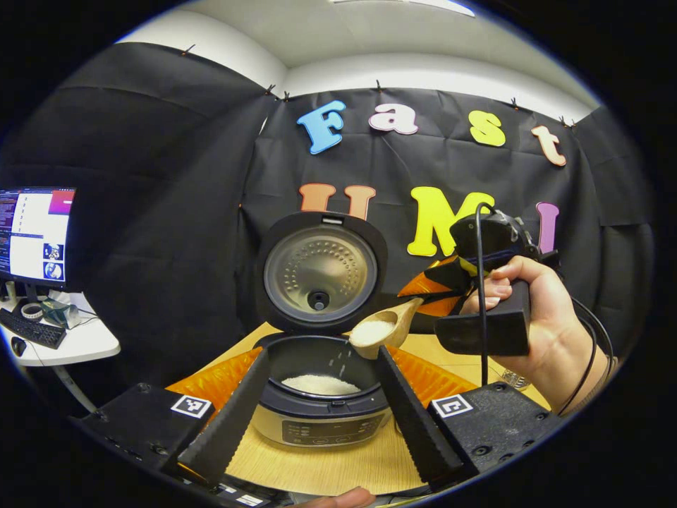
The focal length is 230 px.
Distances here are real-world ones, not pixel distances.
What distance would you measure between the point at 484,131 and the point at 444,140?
222mm

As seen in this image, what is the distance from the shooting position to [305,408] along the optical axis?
0.590ft

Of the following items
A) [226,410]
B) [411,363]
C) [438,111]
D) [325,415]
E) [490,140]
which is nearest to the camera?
[226,410]

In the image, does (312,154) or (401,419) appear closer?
(401,419)

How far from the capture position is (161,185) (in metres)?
0.61

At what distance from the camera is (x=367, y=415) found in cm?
18.4

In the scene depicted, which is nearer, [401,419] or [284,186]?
[401,419]

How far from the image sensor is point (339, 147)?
3.055ft

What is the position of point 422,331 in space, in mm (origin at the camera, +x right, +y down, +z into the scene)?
(341, 352, 813)

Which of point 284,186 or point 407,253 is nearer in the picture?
point 407,253

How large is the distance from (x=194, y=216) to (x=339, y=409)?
0.90 m

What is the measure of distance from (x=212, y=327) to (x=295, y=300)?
73.7cm

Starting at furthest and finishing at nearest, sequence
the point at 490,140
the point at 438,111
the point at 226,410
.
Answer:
the point at 438,111, the point at 490,140, the point at 226,410

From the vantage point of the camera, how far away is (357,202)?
0.90m

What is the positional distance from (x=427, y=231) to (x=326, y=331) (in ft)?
2.00

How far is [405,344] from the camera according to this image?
27.61 inches

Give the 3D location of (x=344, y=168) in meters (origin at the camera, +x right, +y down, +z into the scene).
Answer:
(0.030, -0.424, 0.923)

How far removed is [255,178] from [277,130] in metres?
0.34

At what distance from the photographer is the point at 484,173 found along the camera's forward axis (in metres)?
0.73

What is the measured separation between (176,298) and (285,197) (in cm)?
68.4

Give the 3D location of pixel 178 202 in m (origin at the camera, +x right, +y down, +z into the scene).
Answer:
(-0.623, -0.234, 0.690)

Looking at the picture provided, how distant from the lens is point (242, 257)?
3.126 feet

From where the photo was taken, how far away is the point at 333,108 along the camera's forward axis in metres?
0.93
